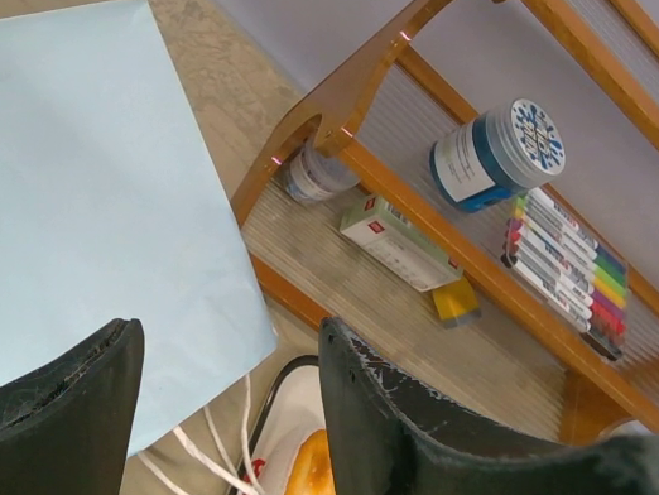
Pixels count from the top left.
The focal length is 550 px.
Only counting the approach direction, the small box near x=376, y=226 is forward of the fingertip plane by 26.3 cm.
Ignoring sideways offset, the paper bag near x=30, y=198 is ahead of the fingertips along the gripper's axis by 14.4 cm.
